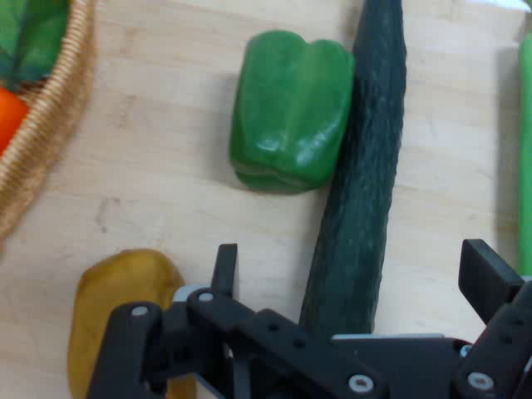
the cucumber depth estimate: 26.1 cm.
the bell pepper end-to-end length: 8.4 cm.
width of the bell pepper in scene: 5.8 cm.
